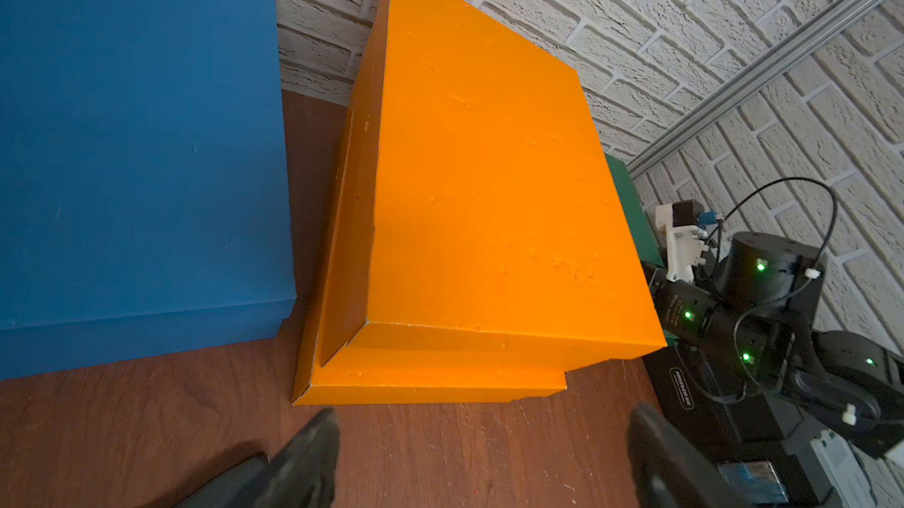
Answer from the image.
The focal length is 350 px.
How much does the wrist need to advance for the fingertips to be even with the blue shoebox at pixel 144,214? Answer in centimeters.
15.0 centimeters or so.

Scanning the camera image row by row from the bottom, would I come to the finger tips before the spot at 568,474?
No.

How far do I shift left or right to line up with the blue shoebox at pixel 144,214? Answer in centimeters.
From here, 23.4 centimeters left.

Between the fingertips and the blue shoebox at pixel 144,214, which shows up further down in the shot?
The fingertips are further down in the shot.

